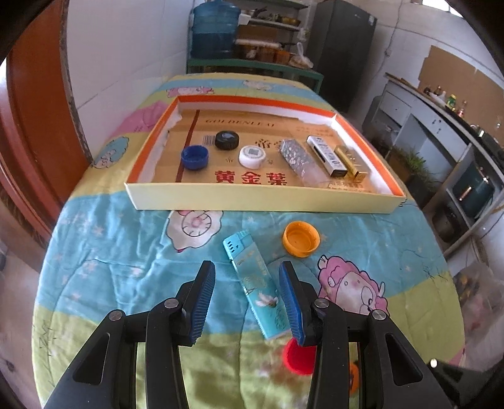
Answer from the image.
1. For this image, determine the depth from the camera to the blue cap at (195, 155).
19.8 centimeters
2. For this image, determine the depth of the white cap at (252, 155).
20.5 centimeters
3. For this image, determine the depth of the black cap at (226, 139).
21.9 centimeters
